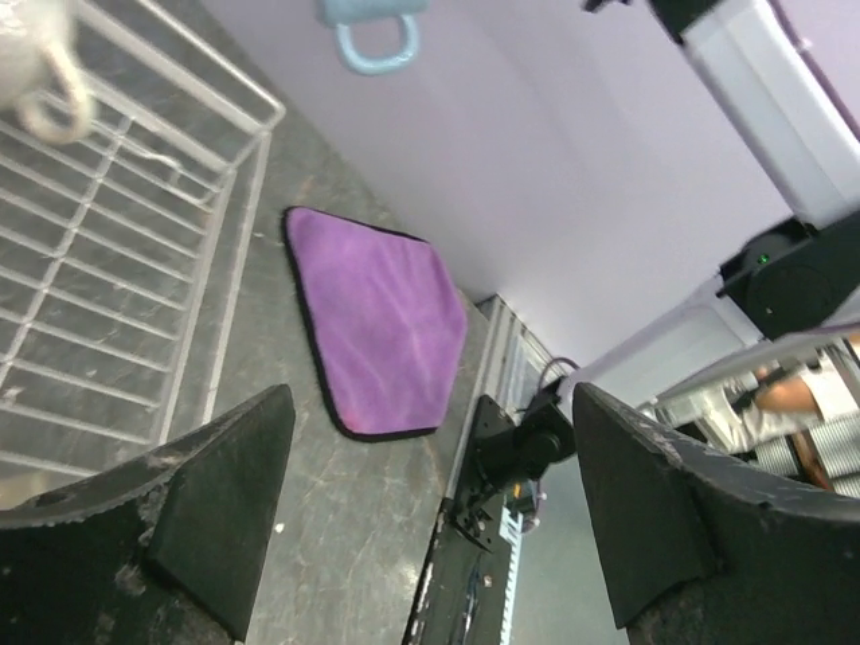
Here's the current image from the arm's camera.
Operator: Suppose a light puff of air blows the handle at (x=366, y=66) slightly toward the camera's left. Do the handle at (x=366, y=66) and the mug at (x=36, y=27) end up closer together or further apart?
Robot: closer together
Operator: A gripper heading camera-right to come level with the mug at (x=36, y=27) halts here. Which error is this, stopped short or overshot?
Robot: overshot
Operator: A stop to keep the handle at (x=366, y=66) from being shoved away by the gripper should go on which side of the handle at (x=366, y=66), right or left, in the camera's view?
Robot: left
